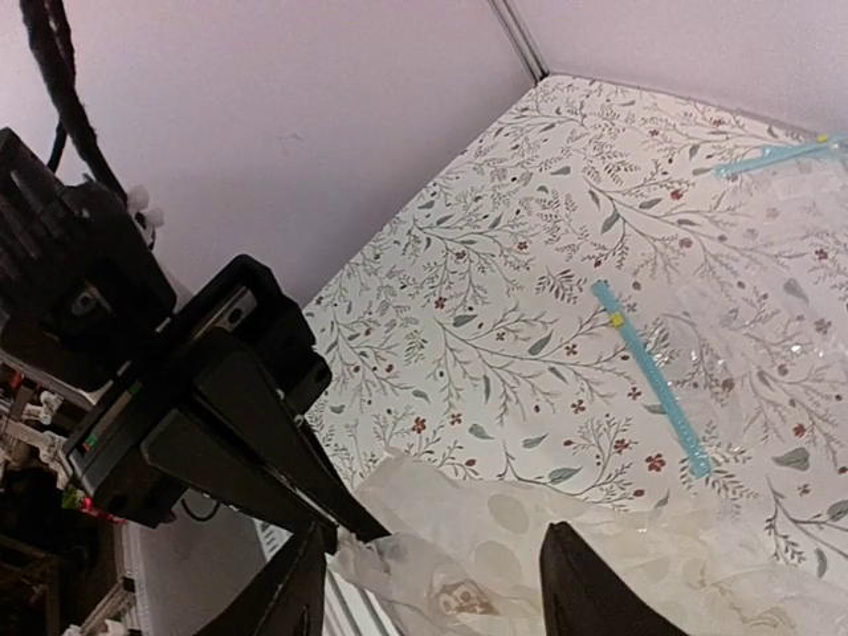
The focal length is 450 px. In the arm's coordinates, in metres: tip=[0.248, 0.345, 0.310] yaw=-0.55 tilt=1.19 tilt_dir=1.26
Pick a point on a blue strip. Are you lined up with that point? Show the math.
Blue strip: pixel (698, 463)
Where the gripper would land if it went straight down: (631, 581)
Error right in the picture ≈ 0.074 m
Error up in the picture ≈ 0.082 m
Picture right, in the arm's axes = (cos(yaw), sin(yaw)) = (cos(-0.55), sin(-0.55)) = (0.853, -0.523)
Picture up, in the arm's axes = (-sin(yaw), cos(yaw)) = (0.523, 0.853)
Move = error right * picture right + error up * picture up = 0.074 * (0.853, -0.523) + 0.082 * (0.523, 0.853) = (0.106, 0.031) m
Target = tip + move = (0.248, 0.345) + (0.106, 0.031) = (0.354, 0.376) m
Length of the move = sqrt(0.106^2 + 0.031^2) = 0.110 m
Lined up (within 0.02 m)? 0.110 >= 0.02, so no
